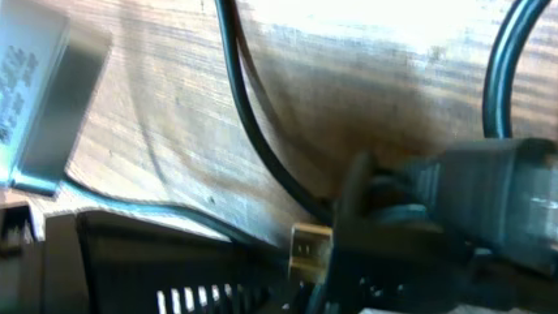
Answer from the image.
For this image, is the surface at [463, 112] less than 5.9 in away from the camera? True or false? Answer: true
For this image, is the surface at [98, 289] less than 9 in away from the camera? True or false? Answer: true
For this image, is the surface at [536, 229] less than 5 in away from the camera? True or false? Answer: true
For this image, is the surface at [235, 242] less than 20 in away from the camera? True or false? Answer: true
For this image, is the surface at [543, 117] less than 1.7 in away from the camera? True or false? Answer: false
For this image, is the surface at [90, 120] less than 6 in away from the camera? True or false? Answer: false
